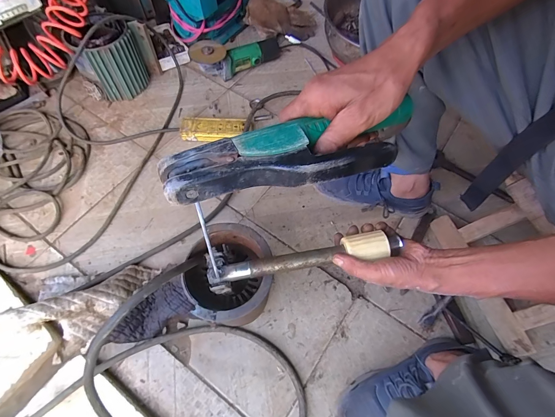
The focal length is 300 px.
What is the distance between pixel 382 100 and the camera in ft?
0.865

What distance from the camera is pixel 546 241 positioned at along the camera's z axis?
332 mm

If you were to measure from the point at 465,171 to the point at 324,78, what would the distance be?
25.26 inches

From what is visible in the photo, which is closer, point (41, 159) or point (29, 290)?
point (29, 290)

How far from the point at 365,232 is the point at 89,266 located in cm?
55.5

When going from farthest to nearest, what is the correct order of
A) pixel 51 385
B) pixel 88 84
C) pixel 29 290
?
pixel 88 84 → pixel 29 290 → pixel 51 385

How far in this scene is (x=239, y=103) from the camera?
2.746 ft

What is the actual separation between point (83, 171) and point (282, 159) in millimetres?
662

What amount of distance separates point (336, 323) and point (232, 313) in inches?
10.21

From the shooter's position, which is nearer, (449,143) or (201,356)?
(201,356)

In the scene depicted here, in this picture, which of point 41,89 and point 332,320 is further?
point 41,89

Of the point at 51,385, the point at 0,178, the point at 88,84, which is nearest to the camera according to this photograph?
the point at 51,385

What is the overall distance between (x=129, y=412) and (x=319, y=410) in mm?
320

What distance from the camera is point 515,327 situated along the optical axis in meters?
0.557

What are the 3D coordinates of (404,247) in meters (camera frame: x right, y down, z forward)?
(0.182, 0.056, 0.430)

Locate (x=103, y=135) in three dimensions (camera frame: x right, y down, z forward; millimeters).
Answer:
(-451, -189, 778)

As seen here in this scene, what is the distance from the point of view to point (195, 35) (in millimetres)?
847

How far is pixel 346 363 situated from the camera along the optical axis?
0.557 metres

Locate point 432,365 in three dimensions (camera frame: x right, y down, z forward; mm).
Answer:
(235, 237, 455)

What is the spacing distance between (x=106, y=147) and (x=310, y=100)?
0.672 m

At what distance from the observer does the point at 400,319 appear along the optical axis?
0.594 m

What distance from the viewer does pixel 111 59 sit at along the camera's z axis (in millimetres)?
735

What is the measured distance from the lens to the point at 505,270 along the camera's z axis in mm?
341
